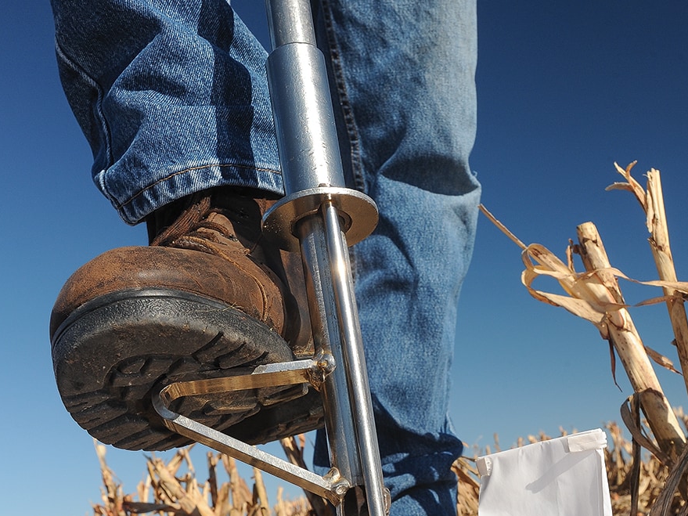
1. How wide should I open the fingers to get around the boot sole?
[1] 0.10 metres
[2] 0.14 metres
1
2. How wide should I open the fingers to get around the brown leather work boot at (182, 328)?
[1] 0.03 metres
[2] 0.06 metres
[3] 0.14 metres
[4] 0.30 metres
3
